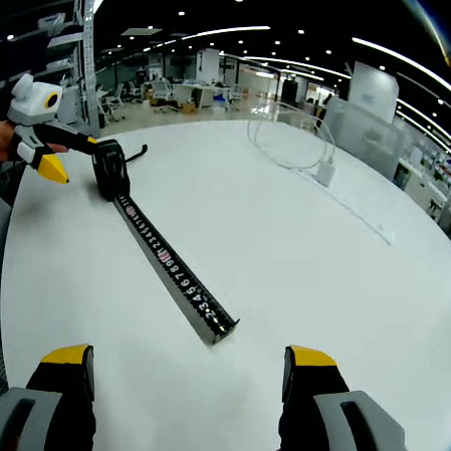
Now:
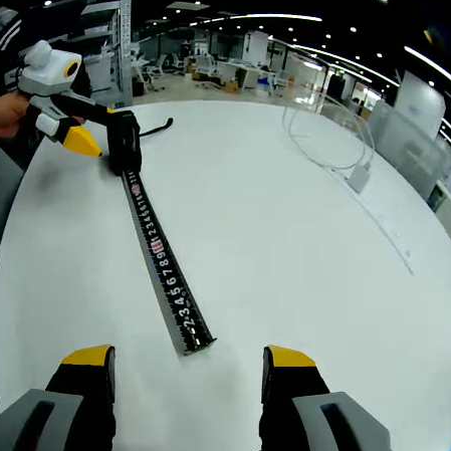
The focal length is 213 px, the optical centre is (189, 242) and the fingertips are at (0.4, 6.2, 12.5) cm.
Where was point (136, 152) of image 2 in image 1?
[124, 178]
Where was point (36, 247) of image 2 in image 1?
[38, 273]
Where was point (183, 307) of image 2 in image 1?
[201, 302]
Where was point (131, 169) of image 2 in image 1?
[121, 194]
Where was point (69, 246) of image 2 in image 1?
[75, 268]
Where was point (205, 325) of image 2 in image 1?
[225, 313]
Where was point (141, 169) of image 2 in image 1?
[130, 192]
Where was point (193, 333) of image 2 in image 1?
[216, 322]
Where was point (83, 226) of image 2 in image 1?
[83, 250]
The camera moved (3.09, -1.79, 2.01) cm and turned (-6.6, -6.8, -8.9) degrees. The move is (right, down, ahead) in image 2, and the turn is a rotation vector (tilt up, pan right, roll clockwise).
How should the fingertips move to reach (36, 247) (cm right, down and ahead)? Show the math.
Match in image 1: (38, 273)
Lens distortion: too large to triangulate
Depth by eye ≈ 20.8 cm
Right of the camera ≈ -18.4 cm
Down from the camera ≈ 0.7 cm
Offset = (right, down, depth) - fingertips = (-18.4, 0.7, 20.8) - (0.4, 6.2, 12.5) = (-18.8, -5.5, 8.3) cm
Between the fingers? no
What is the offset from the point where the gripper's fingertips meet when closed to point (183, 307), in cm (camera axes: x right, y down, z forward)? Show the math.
Match in image 1: (201, 302)
Lens distortion: small
With the camera's turn undone = (201, 302) rotated by (6.6, 6.8, 8.9) degrees = (218, 280)
Parallax in x = 218 - 183 = 35 px
Pixels from centre = 218 - 189 = 29 px
Depth = (focal length × move right - pixels from centre × move ahead) / parallax = (213 × 3.09 - 29 × 2.01) / 35 = (658.17 - 58.29) / 35 = 599.88 / 35 = 17.1 cm
Right of the camera ≈ -0.5 cm
Down from the camera ≈ 5.5 cm
Offset = (right, down, depth) - fingertips = (-0.5, 5.5, 17.1) - (0.4, 6.2, 12.5) = (-0.9, -0.7, 4.6) cm
Between the fingers? no
